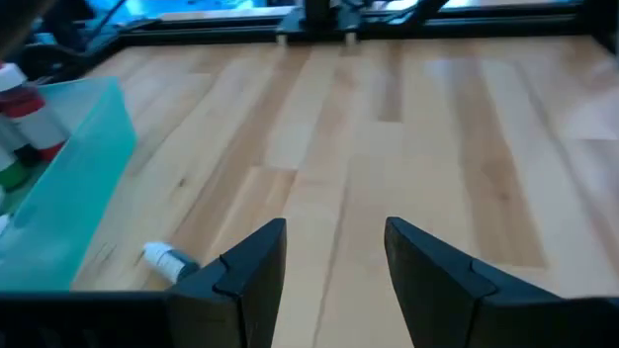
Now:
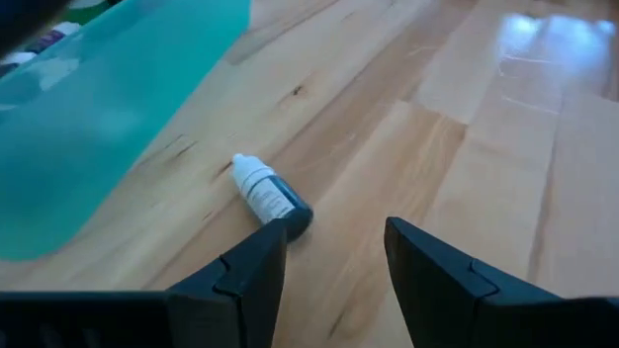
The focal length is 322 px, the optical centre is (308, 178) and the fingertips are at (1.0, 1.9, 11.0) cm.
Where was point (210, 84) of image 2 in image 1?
[117, 198]
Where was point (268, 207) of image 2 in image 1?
[170, 270]
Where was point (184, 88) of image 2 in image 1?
[98, 209]
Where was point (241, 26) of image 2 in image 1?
[132, 145]
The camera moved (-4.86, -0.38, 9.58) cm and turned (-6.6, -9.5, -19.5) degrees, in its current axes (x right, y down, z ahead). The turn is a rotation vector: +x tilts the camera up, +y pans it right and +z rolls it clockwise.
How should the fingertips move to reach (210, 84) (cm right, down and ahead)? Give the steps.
Same point in image 1: (117, 198)
Lens distortion: small
Without the rotation = (117, 198) rotated by (6.6, 9.5, 19.5) degrees = (191, 109)
Parallax in y = 109 − 84 = 25 px
Pixels from centre = 109 − 178 = -69 px
Depth = (focal length × move down − pixels from centre × move ahead) / parallax = (322 × (-0.38) − (-69) × 9.58) / 25 = (-122.36 − (-661.02)) / 25 = 538.66 / 25 = 21.5 cm
Right of the camera = (x − centre x) × depth / focal length = (210 − 308) × 21.5 / 322 = -6.5 cm
Down from the camera = (y − centre y) × depth / focal length = (84 − 178) × 21.5 / 322 = -6.3 cm
From the fingertips = (right, down, depth) − fingertips = (-6.5, -6.3, 21.5) − (1.0, 1.9, 11.0) = (-7.5, -8.2, 10.5) cm
Is that point where the fingertips would close? no
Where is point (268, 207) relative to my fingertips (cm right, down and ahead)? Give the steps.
Same point in image 1: (170, 270)
Lens distortion: small
Without the rotation = (170, 270) rotated by (6.6, 9.5, 19.5) degrees = (216, 189)
Parallax in x = 216 − 268 = -52 px
Pixels from centre = 216 − 308 = -92 px
Depth = (focal length × move right − pixels from centre × move ahead) / parallax = (322 × (-4.86) − (-92) × 9.58) / (-52) = (-1564.92 − (-881.36)) / (-52) = -683.56 / (-52) = 13.1 cm
Right of the camera = (x − centre x) × depth / focal length = (268 − 308) × 13.1 / 322 = -1.6 cm
Down from the camera = (y − centre y) × depth / focal length = (207 − 178) × 13.1 / 322 = 1.2 cm
From the fingertips = (right, down, depth) − fingertips = (-1.6, 1.2, 13.1) − (1.0, 1.9, 11.0) = (-2.6, -0.7, 2.1) cm
Is that point where the fingertips would close? no
